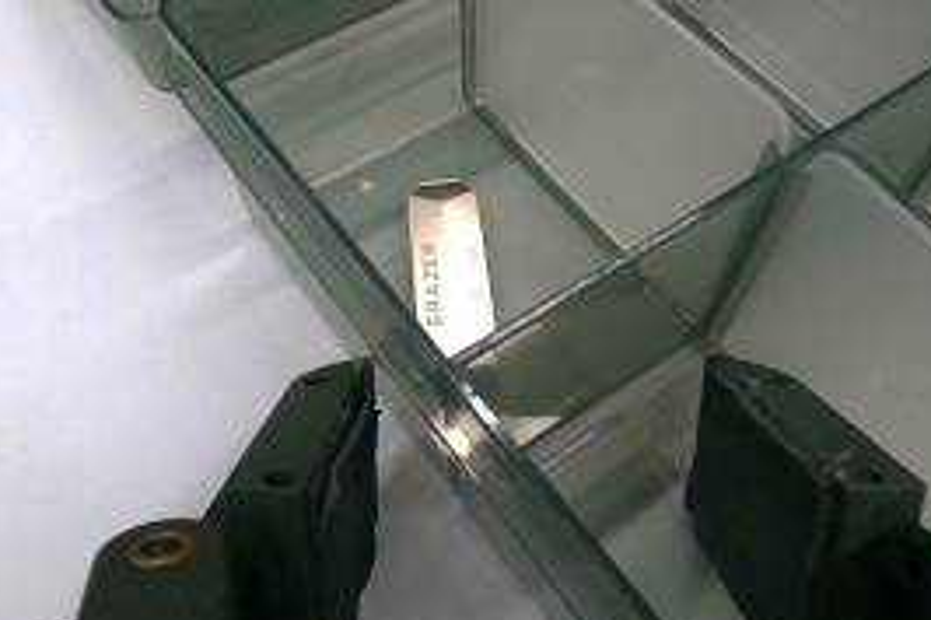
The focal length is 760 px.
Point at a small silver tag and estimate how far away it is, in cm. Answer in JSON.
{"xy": [449, 274], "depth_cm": 11.9}
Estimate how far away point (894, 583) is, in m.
0.06
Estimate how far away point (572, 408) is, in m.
0.11
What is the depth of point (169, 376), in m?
0.12
